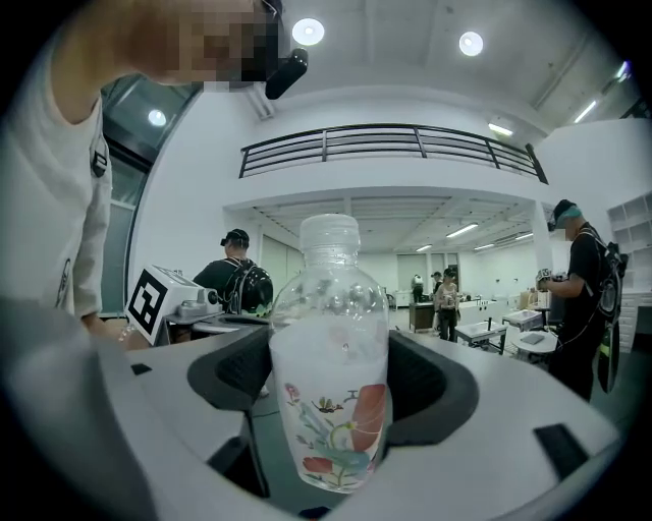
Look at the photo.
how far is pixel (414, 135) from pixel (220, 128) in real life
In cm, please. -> approx. 332.6 centimeters
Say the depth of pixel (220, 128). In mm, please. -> approx. 1944 millimeters
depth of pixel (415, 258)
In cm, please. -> approx. 639.3 centimeters
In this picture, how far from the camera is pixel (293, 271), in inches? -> approx. 231.4 inches
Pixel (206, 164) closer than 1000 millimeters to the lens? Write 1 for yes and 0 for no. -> 0
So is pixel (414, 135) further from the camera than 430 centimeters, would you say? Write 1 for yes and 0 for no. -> 0
